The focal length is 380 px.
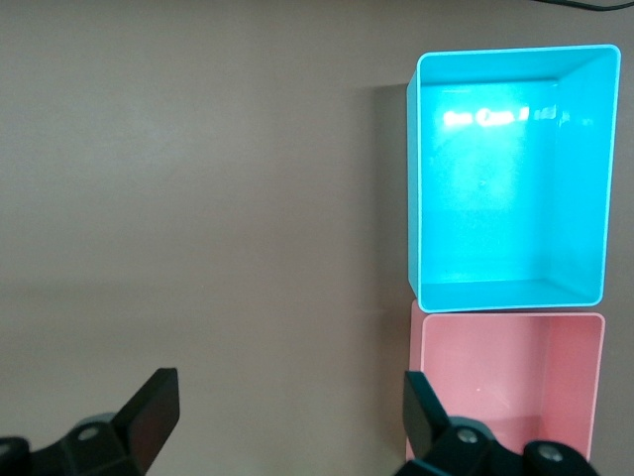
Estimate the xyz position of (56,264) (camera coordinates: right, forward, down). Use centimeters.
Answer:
(-40.8, 59.0, 3.8)

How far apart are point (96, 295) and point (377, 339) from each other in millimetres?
448

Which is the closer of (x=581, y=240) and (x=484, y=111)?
(x=581, y=240)

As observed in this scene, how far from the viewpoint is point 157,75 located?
1.798 ft

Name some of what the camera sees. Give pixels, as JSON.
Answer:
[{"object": "blue bin", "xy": [412, 198]}, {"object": "pink bin", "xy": [416, 366]}]

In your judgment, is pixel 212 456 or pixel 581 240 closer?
pixel 581 240

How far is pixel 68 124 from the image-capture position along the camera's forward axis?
55.9cm

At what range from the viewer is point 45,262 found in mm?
589

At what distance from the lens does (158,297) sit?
1.959 ft

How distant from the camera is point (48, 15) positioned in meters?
0.537

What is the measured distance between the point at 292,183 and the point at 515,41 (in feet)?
1.232

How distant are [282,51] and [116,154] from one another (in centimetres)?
28.7

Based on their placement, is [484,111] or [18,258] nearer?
[484,111]

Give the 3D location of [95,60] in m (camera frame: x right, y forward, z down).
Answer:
(-0.322, 0.545, -0.257)

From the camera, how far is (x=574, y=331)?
1.796 feet

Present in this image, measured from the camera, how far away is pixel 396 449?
63.3 centimetres

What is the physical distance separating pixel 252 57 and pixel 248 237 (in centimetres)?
26.0

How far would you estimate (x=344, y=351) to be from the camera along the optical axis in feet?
1.996
